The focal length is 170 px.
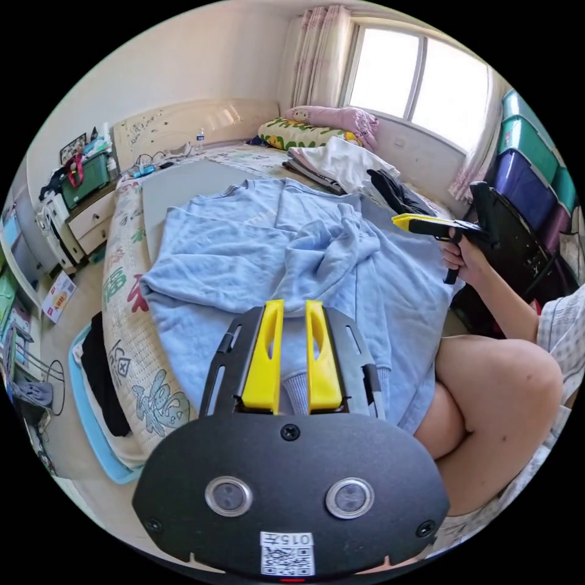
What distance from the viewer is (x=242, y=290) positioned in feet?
0.801

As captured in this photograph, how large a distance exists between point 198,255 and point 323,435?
32.3cm

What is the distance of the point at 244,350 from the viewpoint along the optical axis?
8.0cm

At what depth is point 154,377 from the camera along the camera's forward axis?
0.545 feet

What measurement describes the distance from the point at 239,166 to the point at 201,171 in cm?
20.7

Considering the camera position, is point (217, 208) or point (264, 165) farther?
point (264, 165)

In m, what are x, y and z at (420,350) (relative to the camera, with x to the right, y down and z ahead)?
(0.188, 0.078, 0.212)

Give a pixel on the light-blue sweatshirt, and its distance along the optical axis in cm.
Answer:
(244, 256), 28.8 cm

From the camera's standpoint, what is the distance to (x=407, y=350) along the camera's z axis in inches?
8.32

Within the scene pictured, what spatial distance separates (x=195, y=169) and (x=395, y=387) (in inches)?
47.14

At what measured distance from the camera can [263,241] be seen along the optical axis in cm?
31.6

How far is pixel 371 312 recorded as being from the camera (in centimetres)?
24.5

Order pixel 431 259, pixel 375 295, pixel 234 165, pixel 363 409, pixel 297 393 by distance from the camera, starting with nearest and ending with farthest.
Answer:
pixel 363 409 < pixel 297 393 < pixel 375 295 < pixel 431 259 < pixel 234 165

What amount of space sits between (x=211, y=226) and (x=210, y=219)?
0.113 ft

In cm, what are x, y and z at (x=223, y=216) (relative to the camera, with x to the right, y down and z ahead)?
(-17.6, -19.8, 36.4)

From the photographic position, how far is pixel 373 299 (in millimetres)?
260

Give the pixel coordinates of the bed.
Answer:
(125, 340)

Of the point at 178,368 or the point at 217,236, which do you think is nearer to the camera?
the point at 178,368

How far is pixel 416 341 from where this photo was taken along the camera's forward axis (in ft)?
0.722
